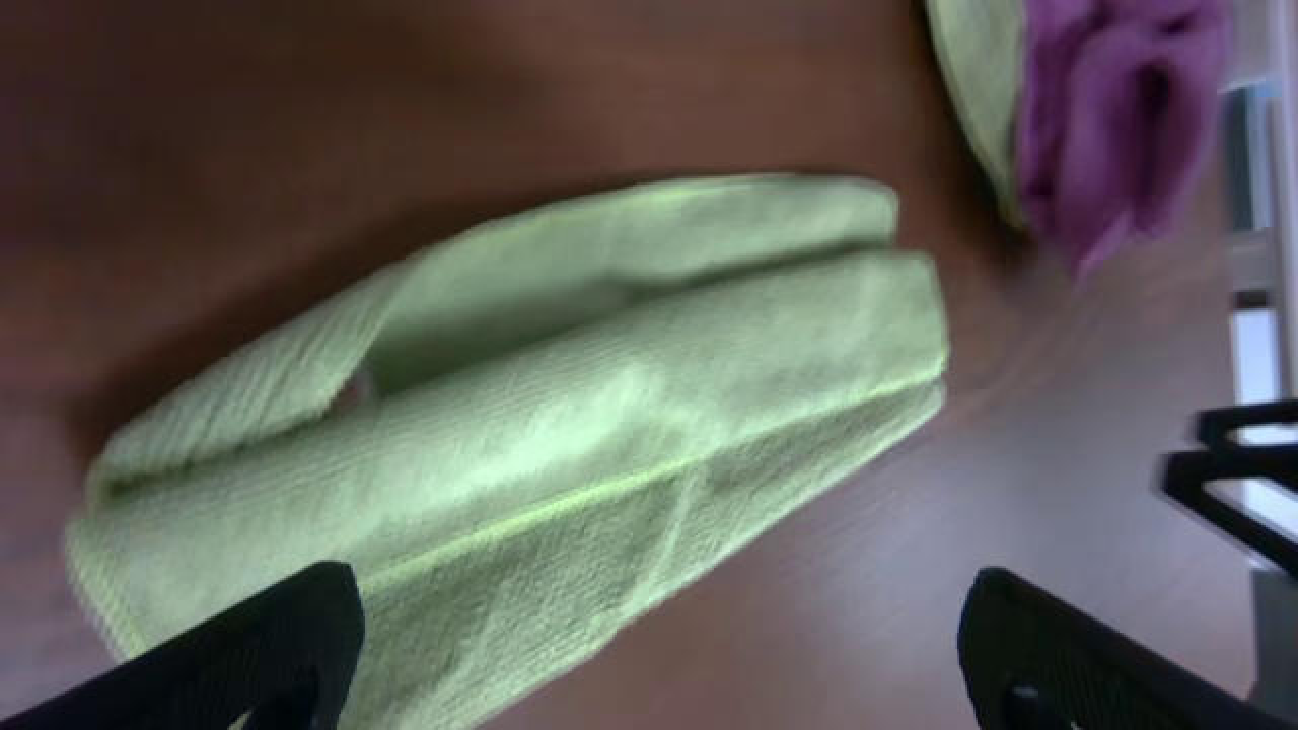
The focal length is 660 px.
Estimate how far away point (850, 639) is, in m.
0.307
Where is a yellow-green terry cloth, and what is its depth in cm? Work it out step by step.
Position in the image: (652, 355)
Edge pixels: (407, 260), (622, 626)
Size in pixels = √((622 − 407)² + (626 − 260)²) = 424 px
Real size ≈ 12.3 cm
Depth = focal length × real size / size in pixels = 660 × 12.3 / 424 = 19.1 cm
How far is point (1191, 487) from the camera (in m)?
0.219
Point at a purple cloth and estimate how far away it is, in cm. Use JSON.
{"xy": [1128, 57], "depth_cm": 29.3}
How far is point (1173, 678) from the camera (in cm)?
6.3
